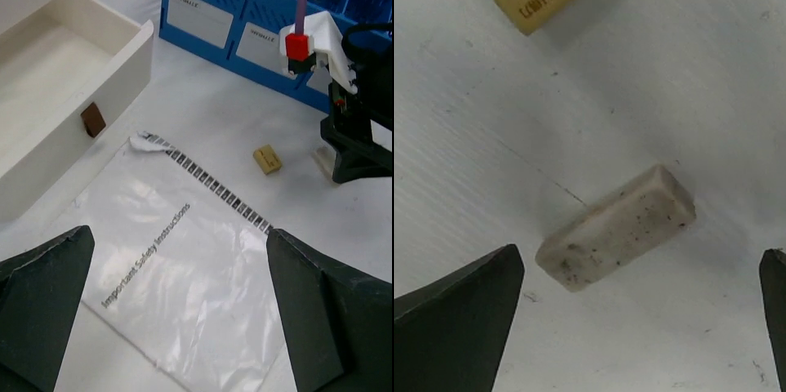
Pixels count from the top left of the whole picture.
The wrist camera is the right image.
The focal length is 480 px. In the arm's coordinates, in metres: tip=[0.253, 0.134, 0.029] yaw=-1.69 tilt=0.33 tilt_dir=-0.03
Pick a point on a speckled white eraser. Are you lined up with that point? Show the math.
Speckled white eraser: at (618, 228)
Going straight down, the gripper lands at: (642, 242)
Offset right in the picture ≈ -0.008 m
Offset up in the picture ≈ 0.005 m
Picture right, in the arm's axes = (cos(yaw), sin(yaw)) = (cos(-1.69), sin(-1.69)) = (-0.119, -0.993)
Picture up, in the arm's axes = (-sin(yaw), cos(yaw)) = (0.993, -0.119)
Move = offset right · picture right + offset up · picture up = -0.008 · (-0.119, -0.993) + 0.005 · (0.993, -0.119) = (0.006, 0.007) m
Goal = tip + move = (0.253, 0.134) + (0.006, 0.007) = (0.259, 0.141) m
Length of the move = √(0.006² + 0.007²) = 0.009 m
Lined up (within 0.02 m)? 0.009 < 0.02, so yes
